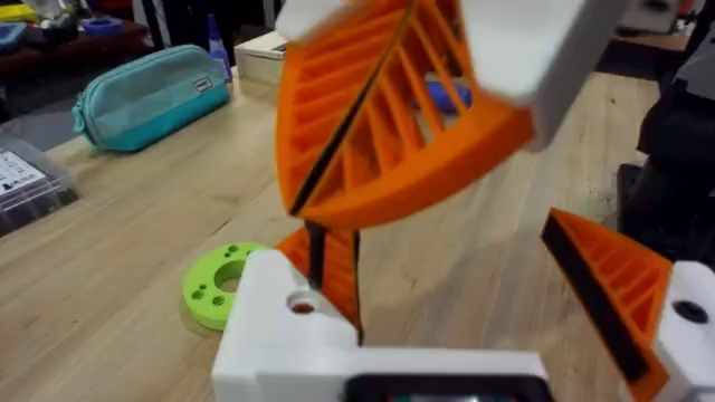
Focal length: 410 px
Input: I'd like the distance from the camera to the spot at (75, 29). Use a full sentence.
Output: The depth of the spot at (75, 29) is 130.5 cm.
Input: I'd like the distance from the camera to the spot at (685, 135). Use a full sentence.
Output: The depth of the spot at (685, 135) is 34.6 cm.
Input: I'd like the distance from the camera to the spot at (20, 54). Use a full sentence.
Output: The depth of the spot at (20, 54) is 118.3 cm.
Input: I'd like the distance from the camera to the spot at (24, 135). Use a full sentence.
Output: The depth of the spot at (24, 135) is 130.7 cm.
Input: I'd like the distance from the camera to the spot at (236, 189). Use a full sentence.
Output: The depth of the spot at (236, 189) is 49.4 cm.
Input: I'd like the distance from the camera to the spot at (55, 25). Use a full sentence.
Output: The depth of the spot at (55, 25) is 125.0 cm.
